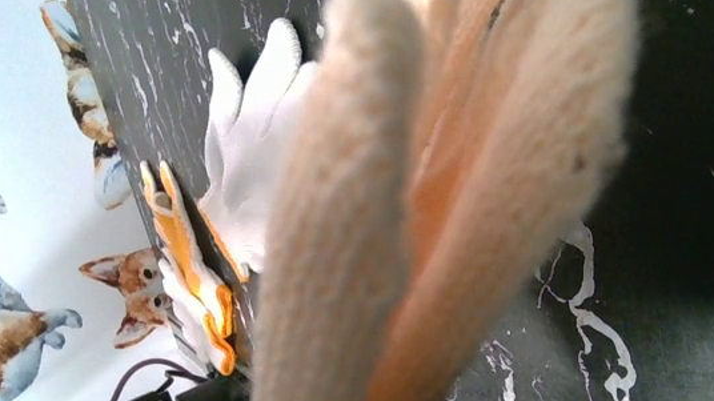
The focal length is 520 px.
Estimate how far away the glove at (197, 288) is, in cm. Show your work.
Real size ≈ 26.2 cm
Edges: (143, 162), (232, 370)
Size in the image = √((232 − 143)² + (370 − 162)²) = 226 px
Depth = focal length × real size / size in the image = 520 × 26.2 / 226 = 60.3 cm
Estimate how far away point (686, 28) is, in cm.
11.5
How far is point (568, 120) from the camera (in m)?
0.062
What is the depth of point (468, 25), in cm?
8.0
